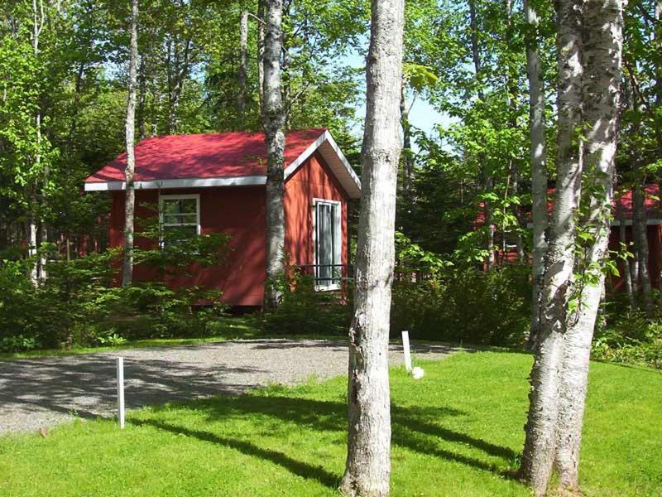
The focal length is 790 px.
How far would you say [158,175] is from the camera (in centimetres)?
2017

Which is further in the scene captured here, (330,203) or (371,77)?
(330,203)

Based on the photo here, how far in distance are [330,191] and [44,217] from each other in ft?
29.4

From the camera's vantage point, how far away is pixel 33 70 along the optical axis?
23.3 metres

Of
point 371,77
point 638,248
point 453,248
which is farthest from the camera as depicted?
point 453,248

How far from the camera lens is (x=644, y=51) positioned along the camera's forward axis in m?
10.0

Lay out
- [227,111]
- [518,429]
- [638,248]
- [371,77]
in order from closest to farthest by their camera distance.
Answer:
[371,77] < [518,429] < [638,248] < [227,111]

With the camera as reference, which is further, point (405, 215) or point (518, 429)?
point (405, 215)

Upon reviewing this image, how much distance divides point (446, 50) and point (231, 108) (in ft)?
34.5

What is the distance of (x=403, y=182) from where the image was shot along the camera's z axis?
115 feet

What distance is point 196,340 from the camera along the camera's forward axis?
15391mm

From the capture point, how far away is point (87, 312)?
48.6 feet

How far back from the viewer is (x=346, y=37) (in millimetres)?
27734

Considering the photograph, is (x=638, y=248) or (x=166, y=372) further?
(x=638, y=248)

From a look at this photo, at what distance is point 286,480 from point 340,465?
57cm

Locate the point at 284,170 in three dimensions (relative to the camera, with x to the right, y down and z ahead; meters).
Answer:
(-1.08, -1.81, 18.30)

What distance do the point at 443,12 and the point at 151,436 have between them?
97.3 ft

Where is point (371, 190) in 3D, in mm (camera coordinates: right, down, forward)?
(279, -405, 5477)

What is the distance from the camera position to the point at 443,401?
8.94 meters

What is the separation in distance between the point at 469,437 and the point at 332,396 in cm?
224

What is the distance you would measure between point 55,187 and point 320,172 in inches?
346

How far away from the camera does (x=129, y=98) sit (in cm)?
1914

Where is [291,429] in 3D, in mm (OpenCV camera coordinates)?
(-371, 1707, 7445)
